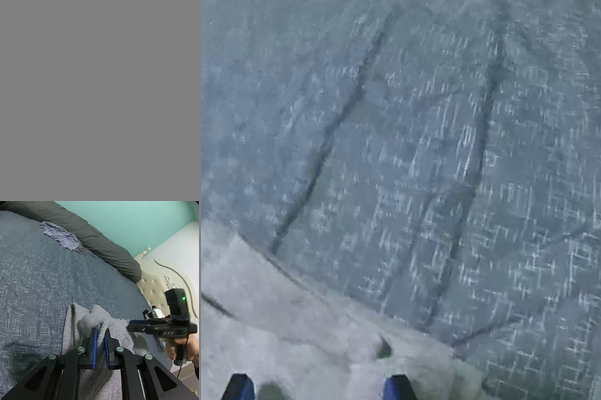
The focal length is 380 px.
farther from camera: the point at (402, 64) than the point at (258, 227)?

Yes.

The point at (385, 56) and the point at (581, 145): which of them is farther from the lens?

The point at (385, 56).

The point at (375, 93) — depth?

0.297 metres.

